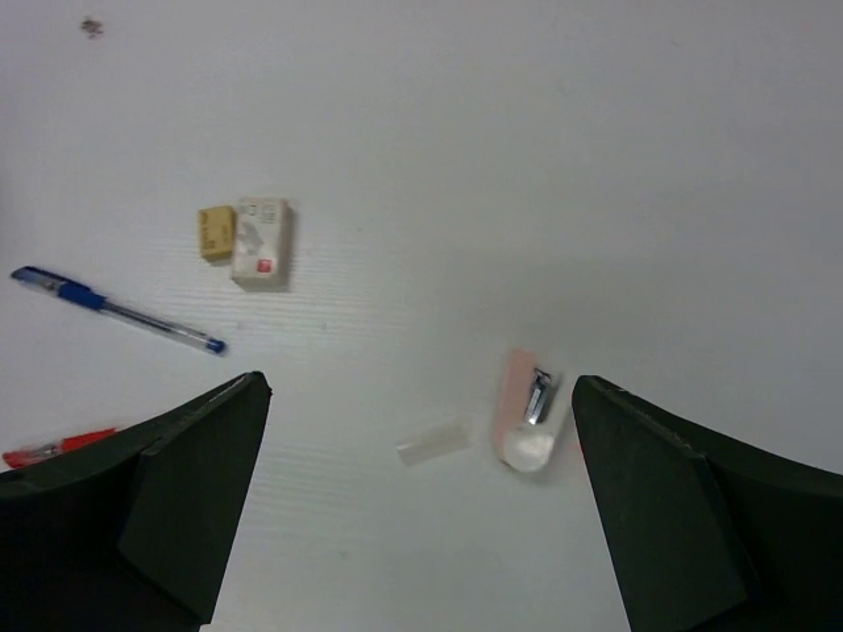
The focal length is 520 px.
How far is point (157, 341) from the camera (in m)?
0.319
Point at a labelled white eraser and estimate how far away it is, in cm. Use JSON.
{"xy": [265, 217], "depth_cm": 32.3}
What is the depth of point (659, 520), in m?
0.095
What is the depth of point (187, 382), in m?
0.312
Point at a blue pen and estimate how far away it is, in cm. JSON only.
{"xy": [74, 292], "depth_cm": 32.1}
